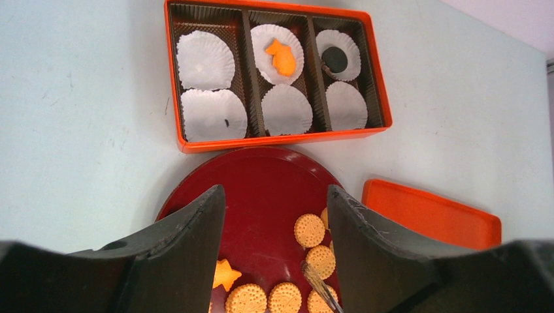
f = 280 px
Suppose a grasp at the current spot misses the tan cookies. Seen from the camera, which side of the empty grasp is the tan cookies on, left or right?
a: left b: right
b
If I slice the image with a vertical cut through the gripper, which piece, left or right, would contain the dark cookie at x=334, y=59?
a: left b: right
b
